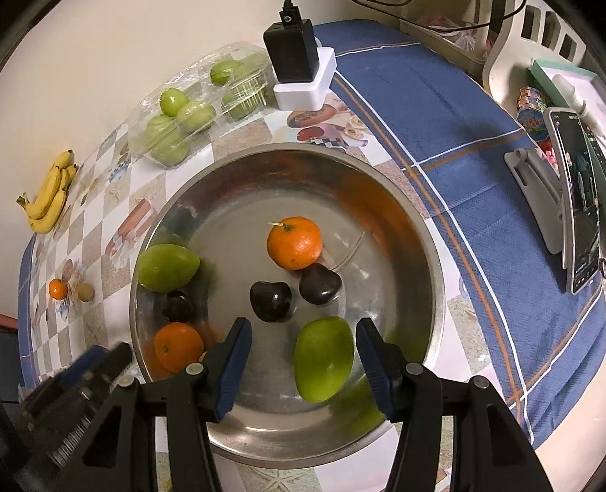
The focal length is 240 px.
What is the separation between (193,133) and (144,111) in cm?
11.9

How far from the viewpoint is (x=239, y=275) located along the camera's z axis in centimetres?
18.2

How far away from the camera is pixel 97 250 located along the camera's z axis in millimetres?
238

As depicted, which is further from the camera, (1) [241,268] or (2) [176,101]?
(2) [176,101]

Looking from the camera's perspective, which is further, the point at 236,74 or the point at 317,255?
the point at 236,74

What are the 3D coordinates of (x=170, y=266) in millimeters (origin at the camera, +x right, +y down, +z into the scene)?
(-100, 14, 160)

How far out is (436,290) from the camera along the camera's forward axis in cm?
11.9

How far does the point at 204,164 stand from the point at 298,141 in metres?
0.103

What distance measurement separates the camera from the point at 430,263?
12.5 centimetres

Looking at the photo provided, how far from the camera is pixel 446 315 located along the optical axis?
140 mm

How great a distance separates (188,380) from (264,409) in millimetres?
110

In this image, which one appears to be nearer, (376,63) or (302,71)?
(302,71)

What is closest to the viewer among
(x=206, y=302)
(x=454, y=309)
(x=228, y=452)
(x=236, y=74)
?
(x=228, y=452)

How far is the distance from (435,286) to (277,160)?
144mm

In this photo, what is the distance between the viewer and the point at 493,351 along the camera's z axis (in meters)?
0.122

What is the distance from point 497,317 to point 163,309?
0.864ft

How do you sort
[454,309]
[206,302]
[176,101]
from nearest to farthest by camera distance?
[454,309] → [206,302] → [176,101]

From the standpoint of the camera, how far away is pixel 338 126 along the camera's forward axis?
0.693 feet

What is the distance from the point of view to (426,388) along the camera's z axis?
5.9cm

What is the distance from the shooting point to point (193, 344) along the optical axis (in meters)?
0.149

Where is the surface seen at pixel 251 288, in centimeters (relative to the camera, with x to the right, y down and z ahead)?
(-3.4, 2.8, 15.5)

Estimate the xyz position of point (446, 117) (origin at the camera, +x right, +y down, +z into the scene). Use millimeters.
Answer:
(151, -140, 193)

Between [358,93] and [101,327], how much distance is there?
0.406m
